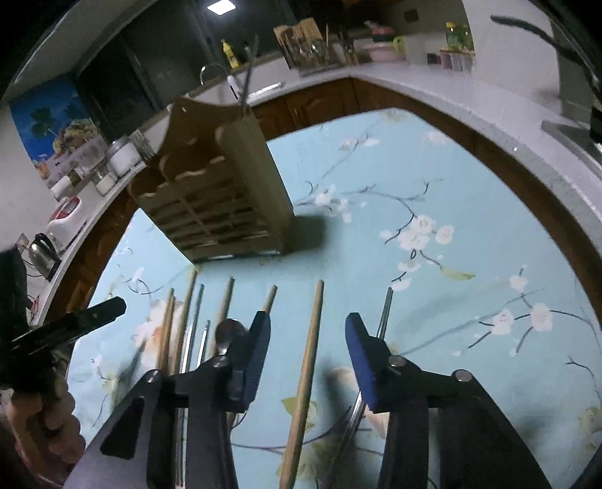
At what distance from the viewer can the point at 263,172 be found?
8.00 inches

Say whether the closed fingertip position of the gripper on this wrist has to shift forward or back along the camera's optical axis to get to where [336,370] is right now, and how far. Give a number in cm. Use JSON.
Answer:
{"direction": "forward", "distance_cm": 2.0}

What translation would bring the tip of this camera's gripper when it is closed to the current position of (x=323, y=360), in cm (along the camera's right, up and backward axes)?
(1.2, -3.8, -2.8)

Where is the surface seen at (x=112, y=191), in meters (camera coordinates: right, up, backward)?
(-1.304, 0.450, -1.109)

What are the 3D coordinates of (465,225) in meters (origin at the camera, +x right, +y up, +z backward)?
(0.155, 0.032, -0.185)

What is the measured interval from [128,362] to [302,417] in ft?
0.792

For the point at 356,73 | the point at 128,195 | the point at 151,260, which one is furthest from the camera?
the point at 128,195

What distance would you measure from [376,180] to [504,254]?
177 mm

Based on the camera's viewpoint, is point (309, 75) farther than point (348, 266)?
Yes

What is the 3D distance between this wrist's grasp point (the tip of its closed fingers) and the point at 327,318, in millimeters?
53

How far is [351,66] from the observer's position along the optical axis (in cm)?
107.2

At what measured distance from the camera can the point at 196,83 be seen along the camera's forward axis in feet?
4.314

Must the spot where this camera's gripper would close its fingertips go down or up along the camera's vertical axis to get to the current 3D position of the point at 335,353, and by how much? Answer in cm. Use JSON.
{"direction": "down", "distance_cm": 3.2}

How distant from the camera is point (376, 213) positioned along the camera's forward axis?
0.234m

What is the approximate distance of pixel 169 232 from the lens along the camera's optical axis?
241mm

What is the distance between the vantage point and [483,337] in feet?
0.398

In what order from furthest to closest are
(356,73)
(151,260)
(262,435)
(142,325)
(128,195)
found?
(128,195) > (356,73) > (151,260) > (142,325) > (262,435)

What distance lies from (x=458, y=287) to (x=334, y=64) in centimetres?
160.8

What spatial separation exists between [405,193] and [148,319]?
1.174 ft

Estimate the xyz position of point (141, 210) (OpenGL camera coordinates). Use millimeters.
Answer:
(-497, 146, -561)

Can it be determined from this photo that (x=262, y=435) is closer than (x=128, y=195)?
Yes

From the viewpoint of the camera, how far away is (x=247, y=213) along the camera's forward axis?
205 mm

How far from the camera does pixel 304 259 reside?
226mm

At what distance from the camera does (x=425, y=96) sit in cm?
34.6

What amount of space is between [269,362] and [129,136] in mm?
2224

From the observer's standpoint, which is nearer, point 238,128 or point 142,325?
point 238,128

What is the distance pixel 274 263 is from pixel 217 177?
0.104 metres
